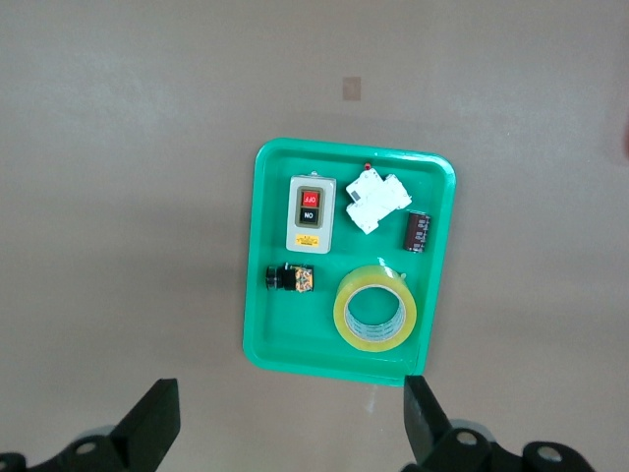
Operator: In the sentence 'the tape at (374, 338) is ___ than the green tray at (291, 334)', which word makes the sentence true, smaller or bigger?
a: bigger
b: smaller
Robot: b
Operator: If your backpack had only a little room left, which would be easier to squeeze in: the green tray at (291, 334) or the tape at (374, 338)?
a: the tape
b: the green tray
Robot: a
